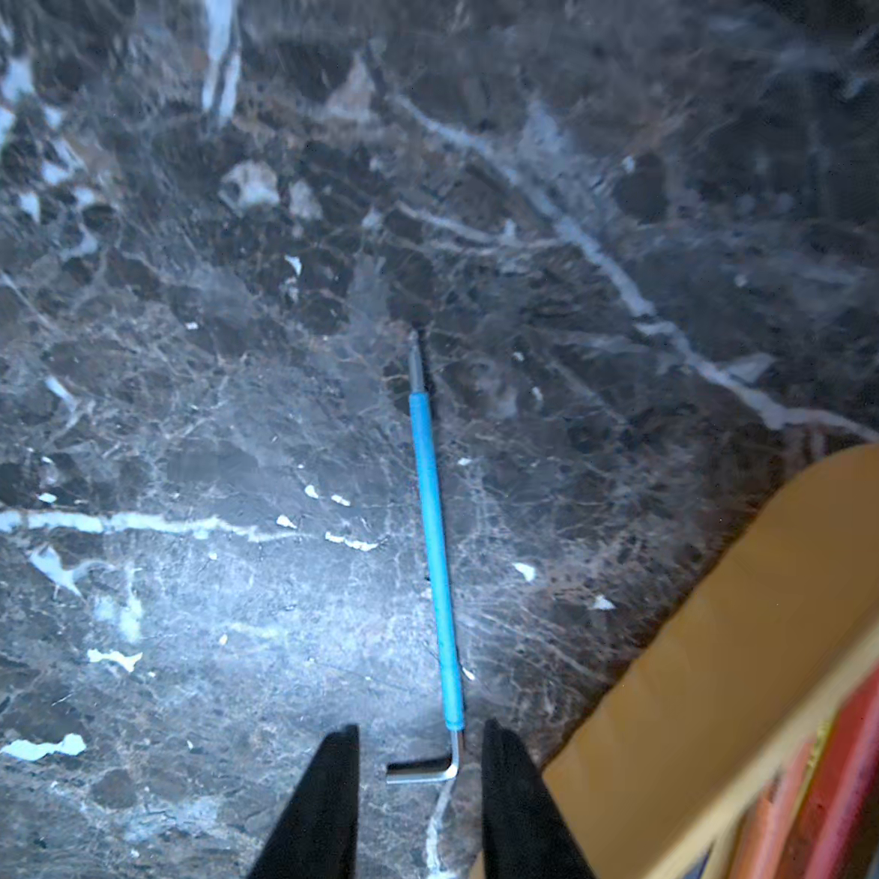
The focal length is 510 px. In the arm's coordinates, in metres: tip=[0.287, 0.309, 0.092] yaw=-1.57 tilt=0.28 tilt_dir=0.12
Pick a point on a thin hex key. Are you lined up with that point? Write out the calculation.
Thin hex key: pixel (433, 545)
Spot straight below the gripper: (424, 575)
Error right in the image ≈ 0.003 m
Error up in the image ≈ 0.009 m
Image right, in the arm's axes = (cos(yaw), sin(yaw)) = (cos(-1.57), sin(-1.57)) = (0.001, -1.000)
Image up, in the arm's axes = (-sin(yaw), cos(yaw)) = (1.000, 0.001)
Move = error right × image right + error up × image up = 0.003 × (0.001, -1.000) + 0.009 × (1.000, 0.001) = (0.009, -0.003) m
New position = tip + move = (0.287, 0.309) + (0.009, -0.003) = (0.296, 0.306) m
Distance to move = √(0.009² + (-0.003)²) = 0.009 m
Lined up (within 0.02 m)? 0.009 < 0.02, so yes
